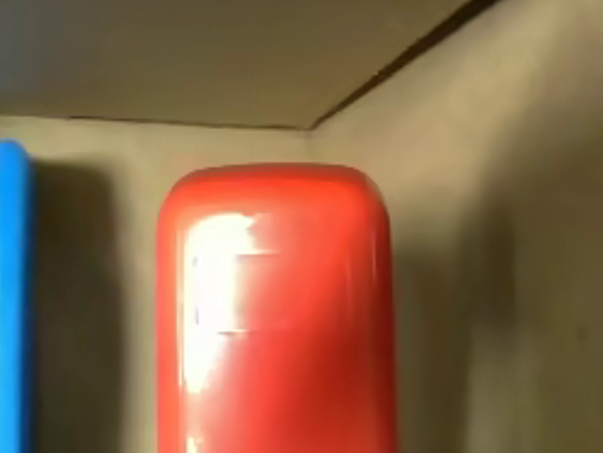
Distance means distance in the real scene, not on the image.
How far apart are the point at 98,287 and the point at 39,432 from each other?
2.6cm

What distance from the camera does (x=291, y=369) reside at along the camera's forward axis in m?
0.062

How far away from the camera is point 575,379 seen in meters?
0.077

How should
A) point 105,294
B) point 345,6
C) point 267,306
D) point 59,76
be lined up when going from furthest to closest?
point 105,294 → point 59,76 → point 345,6 → point 267,306

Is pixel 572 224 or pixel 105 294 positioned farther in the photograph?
pixel 105 294

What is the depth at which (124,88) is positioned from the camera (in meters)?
0.116

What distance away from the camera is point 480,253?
92mm

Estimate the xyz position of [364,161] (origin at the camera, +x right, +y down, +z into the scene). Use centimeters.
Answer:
(1.0, -1.0, 12.2)

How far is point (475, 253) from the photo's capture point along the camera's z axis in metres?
0.093

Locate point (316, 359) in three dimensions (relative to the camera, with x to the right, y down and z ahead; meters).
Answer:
(0.001, 0.011, 0.062)

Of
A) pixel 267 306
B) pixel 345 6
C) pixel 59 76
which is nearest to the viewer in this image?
pixel 267 306

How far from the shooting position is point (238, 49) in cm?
10.0

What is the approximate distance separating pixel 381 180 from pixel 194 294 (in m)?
0.058

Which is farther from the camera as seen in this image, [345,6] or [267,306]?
[345,6]

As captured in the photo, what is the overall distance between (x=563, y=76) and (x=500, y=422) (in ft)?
0.128

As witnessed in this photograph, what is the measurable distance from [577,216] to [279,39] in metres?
0.042

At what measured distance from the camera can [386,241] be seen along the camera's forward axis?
0.220ft

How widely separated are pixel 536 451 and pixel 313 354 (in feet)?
0.115

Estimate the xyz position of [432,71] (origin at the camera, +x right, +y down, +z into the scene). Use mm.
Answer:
(17, -20, 101)

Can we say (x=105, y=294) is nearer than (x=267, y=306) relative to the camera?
No

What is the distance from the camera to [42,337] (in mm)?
130

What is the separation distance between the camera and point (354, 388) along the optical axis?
0.204 ft

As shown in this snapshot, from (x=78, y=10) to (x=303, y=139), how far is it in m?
0.062
